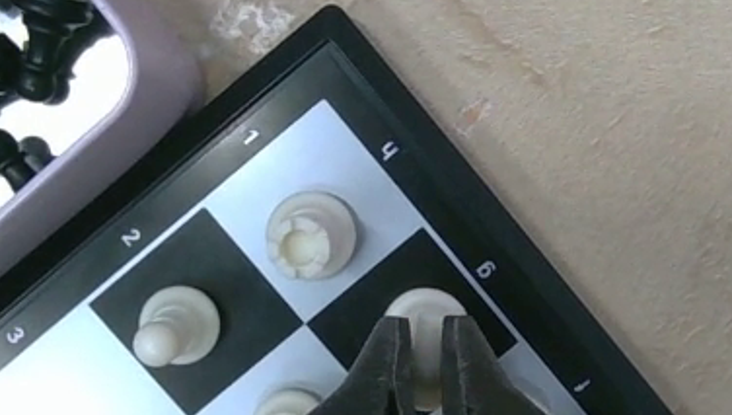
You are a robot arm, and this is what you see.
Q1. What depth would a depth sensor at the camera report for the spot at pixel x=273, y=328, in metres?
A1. roughly 0.176 m

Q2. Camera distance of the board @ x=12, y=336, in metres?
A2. roughly 0.178 m

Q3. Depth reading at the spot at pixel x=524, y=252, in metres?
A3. roughly 0.173 m

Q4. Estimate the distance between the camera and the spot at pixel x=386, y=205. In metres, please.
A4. roughly 0.173 m

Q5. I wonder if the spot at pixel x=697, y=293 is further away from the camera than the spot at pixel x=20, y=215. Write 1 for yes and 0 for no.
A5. 1

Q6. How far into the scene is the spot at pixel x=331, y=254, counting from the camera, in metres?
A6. roughly 0.170 m

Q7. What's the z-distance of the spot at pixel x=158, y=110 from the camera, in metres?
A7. roughly 0.161 m

